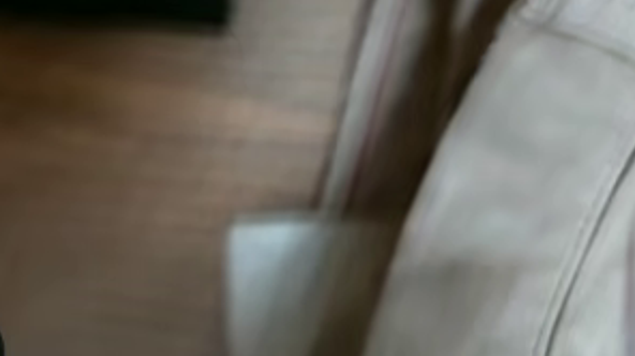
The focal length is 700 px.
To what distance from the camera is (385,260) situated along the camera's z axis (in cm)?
17.9

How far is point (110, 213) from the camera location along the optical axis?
165 mm

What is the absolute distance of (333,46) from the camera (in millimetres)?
166

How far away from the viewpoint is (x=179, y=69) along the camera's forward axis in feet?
0.53

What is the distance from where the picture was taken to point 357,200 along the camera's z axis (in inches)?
6.87

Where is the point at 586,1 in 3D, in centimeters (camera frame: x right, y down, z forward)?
(6.6, -4.3, 16.5)

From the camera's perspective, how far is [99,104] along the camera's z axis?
0.16 m

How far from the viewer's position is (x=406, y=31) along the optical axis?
0.552ft

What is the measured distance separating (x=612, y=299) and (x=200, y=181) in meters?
0.11

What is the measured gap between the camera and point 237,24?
0.16 m

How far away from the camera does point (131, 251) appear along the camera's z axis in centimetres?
16.8

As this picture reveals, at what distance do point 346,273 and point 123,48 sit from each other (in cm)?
7.7

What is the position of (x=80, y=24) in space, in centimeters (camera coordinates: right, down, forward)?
(-5.3, -3.5, 15.6)

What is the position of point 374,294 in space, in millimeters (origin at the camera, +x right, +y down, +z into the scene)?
(15, 29, 180)

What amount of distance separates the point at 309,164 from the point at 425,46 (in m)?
0.04
